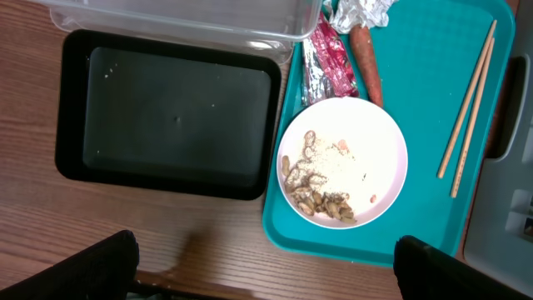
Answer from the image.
Is the white plate @ (341, 162) left or right of the gripper, and by how much (centimetres)?
Right by 10.7 cm.
Is the black tray bin @ (174, 117) left or right of the gripper, and by how much (centimetres)?
Left by 13.0 cm.
Is the red packet @ (321, 57) left or right of the gripper, and by how much (centimetres)?
Right by 7.1 cm.
Is the teal tray @ (433, 225) left or right of the gripper, and by how much (centimetres)?
Right by 25.9 cm.
Is the chopsticks @ (474, 109) left or right of the gripper, and by how much (centimetres)?
Right by 30.8 cm.
